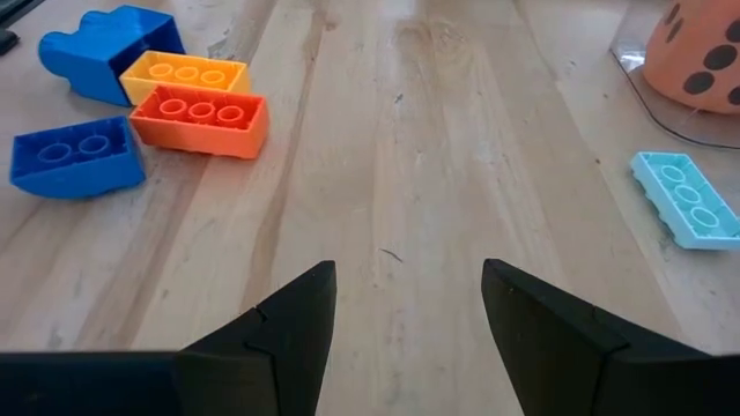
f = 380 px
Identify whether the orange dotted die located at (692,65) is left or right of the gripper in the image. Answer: right
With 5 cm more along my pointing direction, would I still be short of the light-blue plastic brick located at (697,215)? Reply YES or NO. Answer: YES
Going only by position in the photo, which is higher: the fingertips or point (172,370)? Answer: the fingertips
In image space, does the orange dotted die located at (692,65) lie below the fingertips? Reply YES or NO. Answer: NO
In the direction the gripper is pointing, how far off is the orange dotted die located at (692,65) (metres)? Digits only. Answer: 0.181
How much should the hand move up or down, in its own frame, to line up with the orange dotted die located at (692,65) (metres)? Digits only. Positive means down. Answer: -0.060
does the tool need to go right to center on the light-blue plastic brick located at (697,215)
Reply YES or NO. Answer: YES
